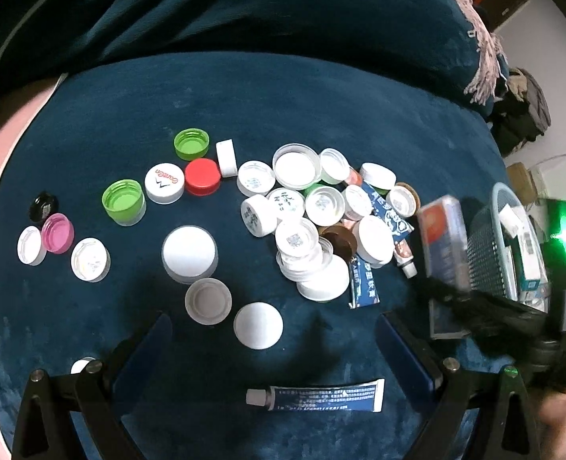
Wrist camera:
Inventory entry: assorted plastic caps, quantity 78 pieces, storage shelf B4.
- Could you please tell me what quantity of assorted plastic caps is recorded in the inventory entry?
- 78 pieces
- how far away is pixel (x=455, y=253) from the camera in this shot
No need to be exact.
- 19cm.
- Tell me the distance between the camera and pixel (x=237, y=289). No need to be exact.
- 16cm.
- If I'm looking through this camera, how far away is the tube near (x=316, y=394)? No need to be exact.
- 15cm.
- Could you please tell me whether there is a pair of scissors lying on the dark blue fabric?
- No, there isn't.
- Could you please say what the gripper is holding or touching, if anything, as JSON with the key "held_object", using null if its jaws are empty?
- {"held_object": null}
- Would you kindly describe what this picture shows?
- Many plastic caps, mostly white with a few in green, red, pink, brown and black, are scattered with some squeeze tubes on dark blue fabric, with a basket of items at the right and dark gripper parts at the bottom.
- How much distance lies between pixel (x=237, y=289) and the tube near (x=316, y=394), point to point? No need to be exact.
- 10cm.
